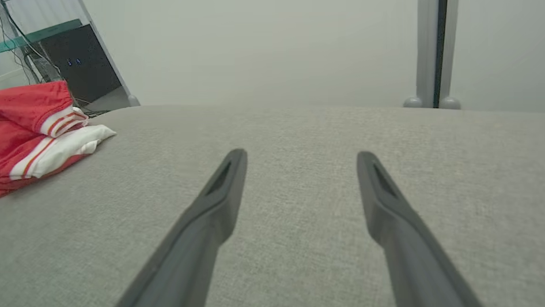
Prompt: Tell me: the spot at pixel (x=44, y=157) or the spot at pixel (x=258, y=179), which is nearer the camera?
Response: The spot at pixel (x=258, y=179)

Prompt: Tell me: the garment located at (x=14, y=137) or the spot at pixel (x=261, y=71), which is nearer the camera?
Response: The garment located at (x=14, y=137)

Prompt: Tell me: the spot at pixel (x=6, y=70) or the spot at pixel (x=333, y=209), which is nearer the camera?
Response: The spot at pixel (x=333, y=209)

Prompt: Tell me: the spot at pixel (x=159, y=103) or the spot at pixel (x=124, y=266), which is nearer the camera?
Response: The spot at pixel (x=124, y=266)

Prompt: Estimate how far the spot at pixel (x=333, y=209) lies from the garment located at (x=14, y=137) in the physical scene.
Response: 38.5cm

